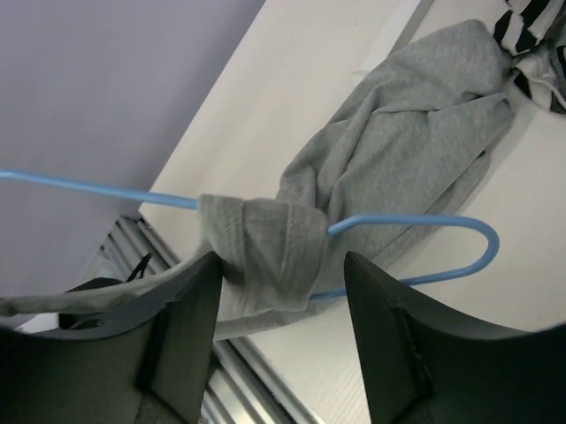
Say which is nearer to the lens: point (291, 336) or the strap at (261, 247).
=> the strap at (261, 247)
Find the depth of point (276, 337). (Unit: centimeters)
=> Its depth is about 38.9 centimeters.
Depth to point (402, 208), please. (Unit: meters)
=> Somewhere near 0.340 meters.
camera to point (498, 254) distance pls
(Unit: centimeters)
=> Approximately 29.1 centimeters.
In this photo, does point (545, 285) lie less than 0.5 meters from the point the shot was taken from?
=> Yes.
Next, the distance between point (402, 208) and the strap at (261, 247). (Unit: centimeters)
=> It comes to 23.7 centimeters.
